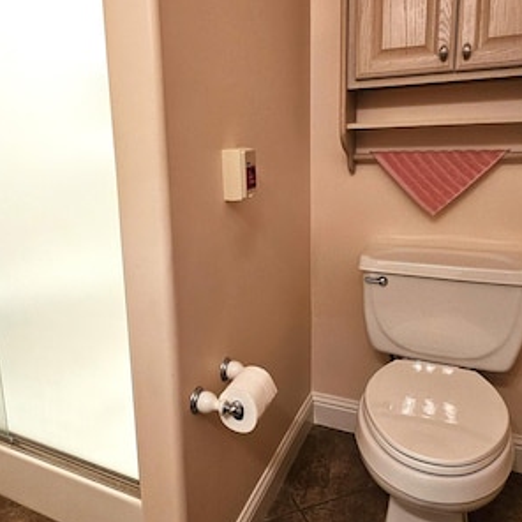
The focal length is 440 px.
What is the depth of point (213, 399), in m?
0.991
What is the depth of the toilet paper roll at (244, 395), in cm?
98.2
